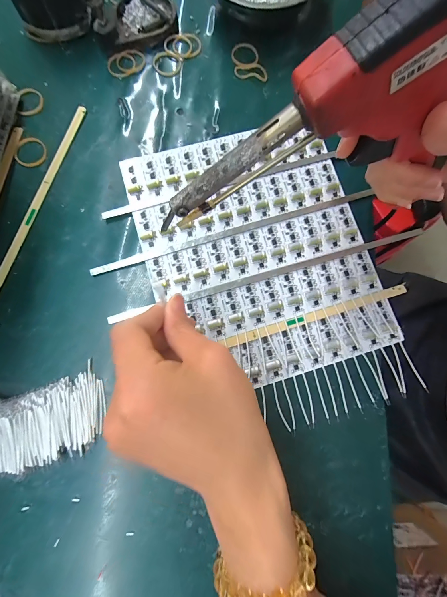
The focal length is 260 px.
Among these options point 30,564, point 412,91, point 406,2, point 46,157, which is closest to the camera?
point 406,2

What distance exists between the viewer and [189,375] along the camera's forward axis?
0.391ft

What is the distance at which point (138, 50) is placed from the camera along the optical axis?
27.2cm

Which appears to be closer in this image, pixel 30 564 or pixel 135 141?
pixel 30 564

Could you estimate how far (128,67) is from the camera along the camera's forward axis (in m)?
0.271

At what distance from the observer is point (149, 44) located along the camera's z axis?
273mm

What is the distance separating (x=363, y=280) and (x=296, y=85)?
17.0 cm

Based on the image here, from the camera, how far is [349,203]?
9.68 inches

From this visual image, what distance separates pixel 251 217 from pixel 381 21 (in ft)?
0.487

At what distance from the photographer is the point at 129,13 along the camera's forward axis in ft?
0.900

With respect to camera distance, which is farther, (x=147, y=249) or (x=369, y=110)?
(x=147, y=249)

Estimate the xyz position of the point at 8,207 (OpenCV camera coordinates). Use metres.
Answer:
(-0.201, -0.085, 0.241)

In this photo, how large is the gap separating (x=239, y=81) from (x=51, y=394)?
1.140ft

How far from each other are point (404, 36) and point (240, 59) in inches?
9.55

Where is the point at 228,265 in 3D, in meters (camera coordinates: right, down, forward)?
(0.004, -0.030, 0.232)

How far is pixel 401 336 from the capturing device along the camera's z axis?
22.4 centimetres

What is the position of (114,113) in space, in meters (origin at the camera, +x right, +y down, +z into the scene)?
(-0.110, -0.187, 0.260)

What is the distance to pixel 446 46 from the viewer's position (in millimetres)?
104

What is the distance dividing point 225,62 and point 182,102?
64 mm

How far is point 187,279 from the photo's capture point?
8.98 inches

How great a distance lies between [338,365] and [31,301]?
0.272m

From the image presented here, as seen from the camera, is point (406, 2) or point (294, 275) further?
point (294, 275)

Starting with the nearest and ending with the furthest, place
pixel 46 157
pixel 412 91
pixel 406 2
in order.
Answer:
pixel 406 2 < pixel 412 91 < pixel 46 157
